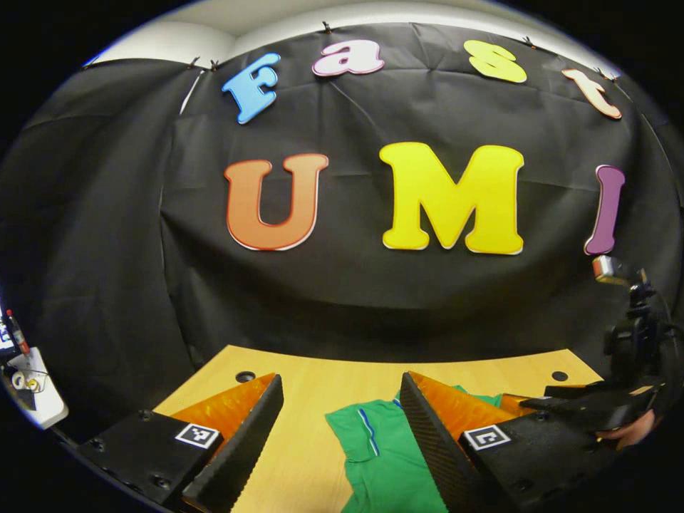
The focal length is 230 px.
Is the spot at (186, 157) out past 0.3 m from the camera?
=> Yes
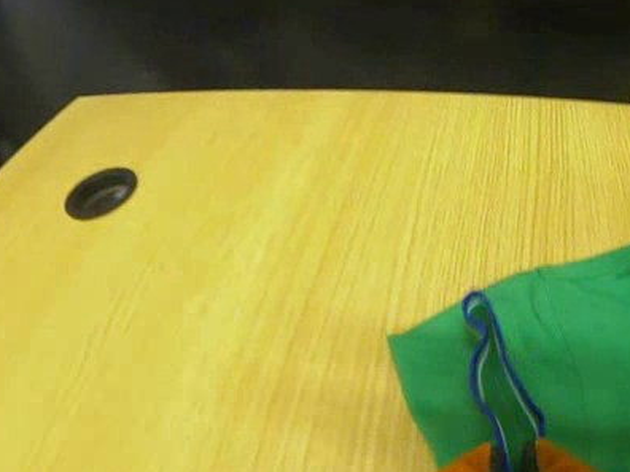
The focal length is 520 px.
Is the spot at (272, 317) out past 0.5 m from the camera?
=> No
